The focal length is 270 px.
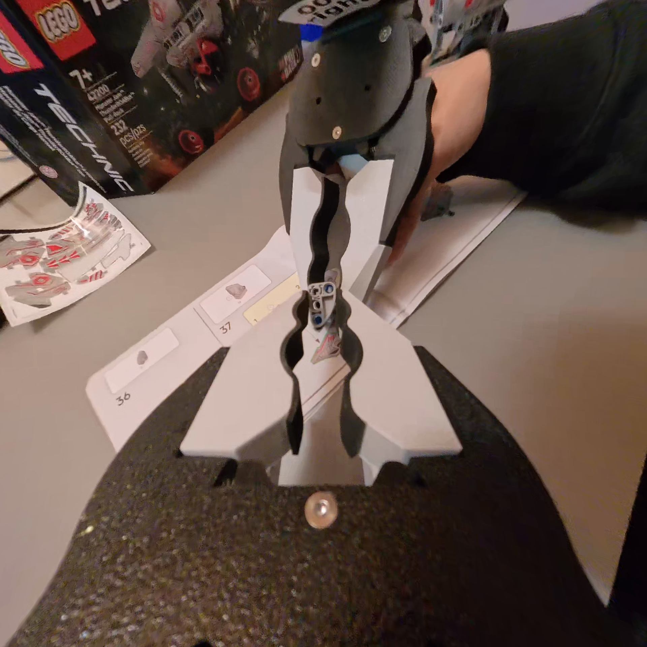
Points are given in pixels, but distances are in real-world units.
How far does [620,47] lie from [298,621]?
0.269 meters

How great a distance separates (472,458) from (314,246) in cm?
13.8

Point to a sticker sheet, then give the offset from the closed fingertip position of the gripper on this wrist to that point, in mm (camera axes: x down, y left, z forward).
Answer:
(63, 259), offset (-44, 238, 95)

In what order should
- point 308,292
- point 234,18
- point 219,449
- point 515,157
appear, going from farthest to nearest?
point 234,18 > point 515,157 > point 308,292 > point 219,449

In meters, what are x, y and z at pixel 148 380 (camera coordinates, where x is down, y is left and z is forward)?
(0.040, 0.122, 0.190)

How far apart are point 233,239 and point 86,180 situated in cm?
16.2

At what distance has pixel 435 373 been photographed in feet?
0.280

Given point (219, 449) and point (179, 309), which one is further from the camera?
point (179, 309)

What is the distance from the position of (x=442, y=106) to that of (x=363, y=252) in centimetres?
8.7

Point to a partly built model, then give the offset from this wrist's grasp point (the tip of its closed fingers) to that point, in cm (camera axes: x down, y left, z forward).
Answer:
[455,21], offset (-25.0, -11.5, 8.5)

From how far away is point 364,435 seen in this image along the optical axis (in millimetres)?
69

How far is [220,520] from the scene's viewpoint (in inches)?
1.91

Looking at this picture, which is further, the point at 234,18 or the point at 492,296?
the point at 234,18

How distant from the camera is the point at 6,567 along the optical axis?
0.495ft

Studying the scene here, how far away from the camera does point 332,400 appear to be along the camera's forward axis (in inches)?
6.78

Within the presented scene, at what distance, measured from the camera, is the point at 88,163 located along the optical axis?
24.6 centimetres

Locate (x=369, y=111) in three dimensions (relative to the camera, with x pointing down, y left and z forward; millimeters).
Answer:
(-104, -23, 133)

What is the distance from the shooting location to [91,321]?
0.217 metres

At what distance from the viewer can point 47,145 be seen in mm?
231
